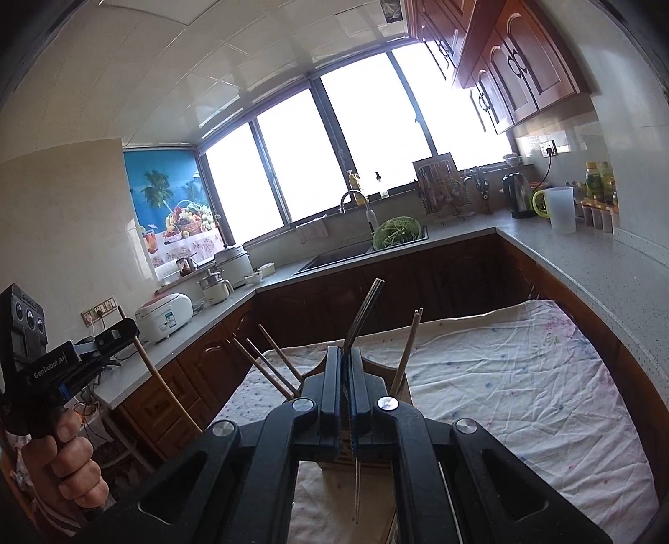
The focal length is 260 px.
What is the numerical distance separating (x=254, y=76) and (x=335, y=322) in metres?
1.904

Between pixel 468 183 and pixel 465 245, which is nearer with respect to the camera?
pixel 465 245

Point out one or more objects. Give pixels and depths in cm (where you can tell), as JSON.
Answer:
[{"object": "metal fork", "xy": [366, 310]}, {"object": "chopstick", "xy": [163, 383]}, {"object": "flowered cloth", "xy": [523, 398], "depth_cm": 29.2}]

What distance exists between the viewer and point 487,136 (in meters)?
1.302

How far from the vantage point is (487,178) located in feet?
4.397

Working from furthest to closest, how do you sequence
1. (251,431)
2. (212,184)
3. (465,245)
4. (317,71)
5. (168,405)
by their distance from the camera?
(212,184) → (317,71) → (465,245) → (168,405) → (251,431)

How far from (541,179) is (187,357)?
2288 millimetres

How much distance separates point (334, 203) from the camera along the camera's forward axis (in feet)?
6.584

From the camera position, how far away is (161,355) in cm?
94.9

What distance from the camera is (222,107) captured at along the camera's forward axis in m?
1.659

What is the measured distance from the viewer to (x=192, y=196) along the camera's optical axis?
6.632ft

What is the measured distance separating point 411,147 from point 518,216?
1003 millimetres

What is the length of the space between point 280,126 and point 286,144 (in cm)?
19.7

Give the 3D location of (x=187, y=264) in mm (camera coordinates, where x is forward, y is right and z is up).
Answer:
(1724, -1165, 175)

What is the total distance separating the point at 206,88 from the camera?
123.7 cm

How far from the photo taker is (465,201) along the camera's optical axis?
137.3 cm

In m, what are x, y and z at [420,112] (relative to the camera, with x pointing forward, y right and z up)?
(1.527, 0.598, 1.299)

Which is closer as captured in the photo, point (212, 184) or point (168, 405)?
point (168, 405)
